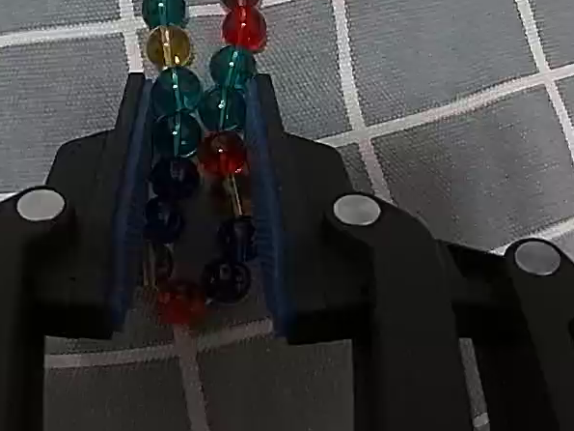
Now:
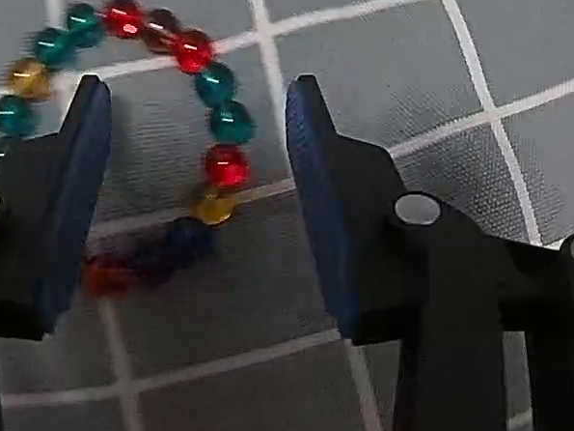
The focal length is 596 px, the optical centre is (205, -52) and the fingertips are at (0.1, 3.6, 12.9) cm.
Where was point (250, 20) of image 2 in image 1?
out of view
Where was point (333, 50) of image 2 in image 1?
[398, 5]
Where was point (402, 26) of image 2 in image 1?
out of view
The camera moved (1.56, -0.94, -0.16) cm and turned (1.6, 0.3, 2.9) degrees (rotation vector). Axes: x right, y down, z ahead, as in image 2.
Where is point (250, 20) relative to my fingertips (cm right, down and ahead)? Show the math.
Match in image 1: out of view, so can't triangulate
Estimated depth ≈ 14.1 cm
Right of the camera = (x - centre x) × depth / focal length = (250 - 205) × 14.1 / 596 = 1.1 cm
Down from the camera = (y - centre y) × depth / focal length = (20 - (-52)) × 14.1 / 596 = 1.7 cm
From the fingertips = (right, down, depth) - fingertips = (1.1, 1.7, 14.1) - (0.1, 3.6, 12.9) = (1.0, -1.9, 1.2) cm
Between the fingers? no
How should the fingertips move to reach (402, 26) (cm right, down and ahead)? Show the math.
Match in image 1: out of view, so can't triangulate
Estimated depth ≈ 13.8 cm
Right of the camera ≈ 4.8 cm
Down from the camera ≈ 1.9 cm
From the fingertips = (right, down, depth) - fingertips = (4.8, 1.9, 13.8) - (0.1, 3.6, 12.9) = (4.7, -1.7, 0.9) cm
Between the fingers? maybe
